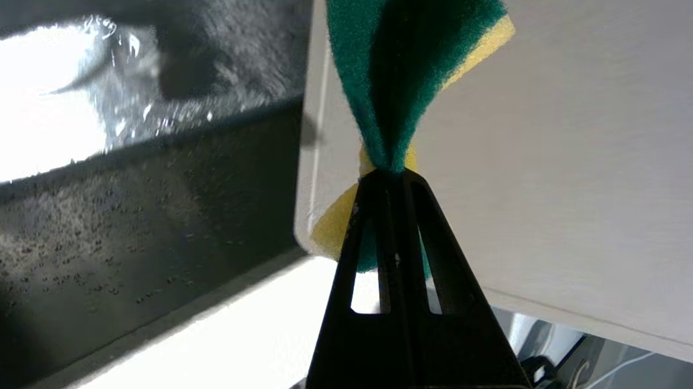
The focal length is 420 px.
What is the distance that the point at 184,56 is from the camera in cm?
38.8

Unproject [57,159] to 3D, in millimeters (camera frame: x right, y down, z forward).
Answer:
(-235, -28, 347)

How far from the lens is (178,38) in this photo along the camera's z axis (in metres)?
0.382

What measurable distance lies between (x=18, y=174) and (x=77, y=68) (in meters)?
0.095

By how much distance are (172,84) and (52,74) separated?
0.090 metres

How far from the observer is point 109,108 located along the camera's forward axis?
1.182 ft

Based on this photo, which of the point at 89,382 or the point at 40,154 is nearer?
the point at 89,382

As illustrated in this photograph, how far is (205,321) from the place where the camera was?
23.2cm

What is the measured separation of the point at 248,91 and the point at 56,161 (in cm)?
17.7

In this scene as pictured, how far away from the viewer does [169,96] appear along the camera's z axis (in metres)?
0.387

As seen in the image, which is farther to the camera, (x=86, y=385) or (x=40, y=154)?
(x=40, y=154)

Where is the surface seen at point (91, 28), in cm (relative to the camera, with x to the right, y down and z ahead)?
(-20.2, -13.2, 34.0)

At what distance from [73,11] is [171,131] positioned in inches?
4.55

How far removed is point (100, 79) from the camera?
35.1cm

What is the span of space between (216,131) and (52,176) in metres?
0.139

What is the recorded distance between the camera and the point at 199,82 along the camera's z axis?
0.400 metres

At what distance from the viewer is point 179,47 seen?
1.257 feet

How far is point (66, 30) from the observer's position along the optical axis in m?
0.330

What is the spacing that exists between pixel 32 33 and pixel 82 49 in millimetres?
32

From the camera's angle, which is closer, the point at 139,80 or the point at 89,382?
the point at 89,382

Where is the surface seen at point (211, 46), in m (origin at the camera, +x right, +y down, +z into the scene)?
(-0.127, -0.139, 0.401)
